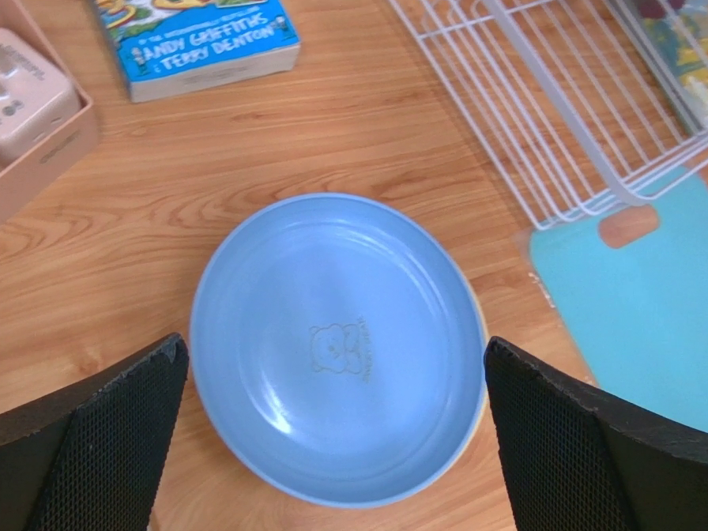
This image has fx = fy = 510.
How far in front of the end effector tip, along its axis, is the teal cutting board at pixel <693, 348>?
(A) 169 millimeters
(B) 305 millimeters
A
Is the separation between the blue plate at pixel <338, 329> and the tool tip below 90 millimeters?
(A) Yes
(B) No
B
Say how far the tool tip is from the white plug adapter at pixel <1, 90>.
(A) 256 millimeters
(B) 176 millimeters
A
